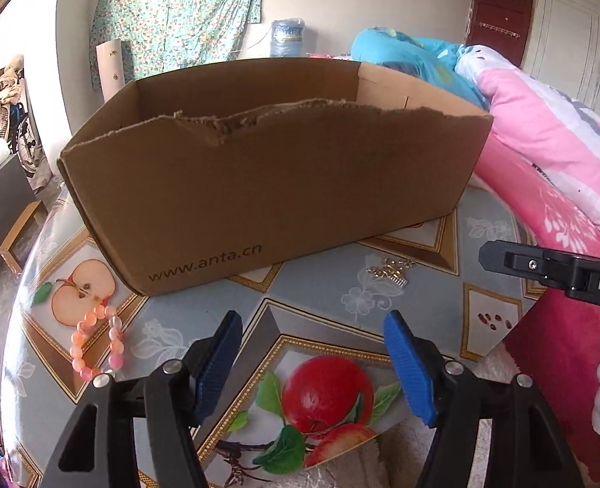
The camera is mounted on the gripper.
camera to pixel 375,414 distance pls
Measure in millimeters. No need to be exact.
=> From the viewpoint of this photo, pixel 375,414 is 116 mm away.
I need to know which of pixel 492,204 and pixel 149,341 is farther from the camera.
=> Of pixel 492,204 and pixel 149,341, the camera is farther from pixel 492,204.
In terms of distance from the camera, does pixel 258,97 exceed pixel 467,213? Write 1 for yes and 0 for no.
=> 1
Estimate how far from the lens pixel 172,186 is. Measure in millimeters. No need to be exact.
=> Looking through the camera, pixel 172,186 is about 109 mm away.
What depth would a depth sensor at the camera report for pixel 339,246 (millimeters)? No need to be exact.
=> The camera sees pixel 339,246 at a depth of 199 mm.
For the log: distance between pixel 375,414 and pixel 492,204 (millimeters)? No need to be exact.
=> Pixel 375,414 and pixel 492,204 are 259 mm apart.
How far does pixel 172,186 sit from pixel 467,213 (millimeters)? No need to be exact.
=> Pixel 467,213 and pixel 172,186 sit about 268 mm from each other.
